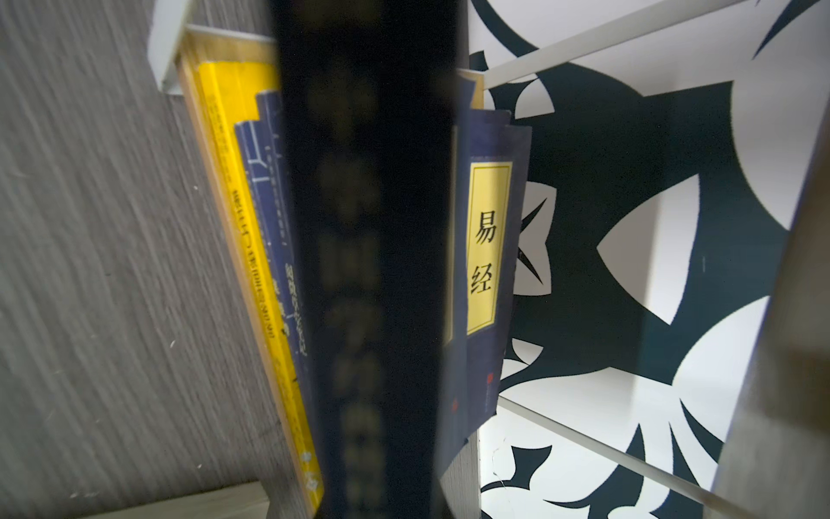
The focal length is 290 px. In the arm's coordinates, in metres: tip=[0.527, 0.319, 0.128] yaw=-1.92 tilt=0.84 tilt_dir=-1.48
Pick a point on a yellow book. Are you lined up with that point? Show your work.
Yellow book: at (231, 81)
Where the gripper would land if lowered straight down: (318, 375)
Error right in the image ≈ -0.025 m
Error up in the image ≈ 0.106 m
Image right, in the arm's axes = (cos(yaw), sin(yaw)) = (cos(-1.92), sin(-1.92)) = (-0.342, -0.940)
Image up, in the arm's axes = (-sin(yaw), cos(yaw)) = (0.940, -0.342)
Move = error right * image right + error up * image up = -0.025 * (-0.342, -0.940) + 0.106 * (0.940, -0.342) = (0.108, -0.013) m
Goal = tip + move = (0.527, 0.319) + (0.108, -0.013) = (0.635, 0.306) m
Length of the move = sqrt(0.108^2 + (-0.013)^2) = 0.109 m
Lined up (within 0.02 m)? 0.109 >= 0.02, so no
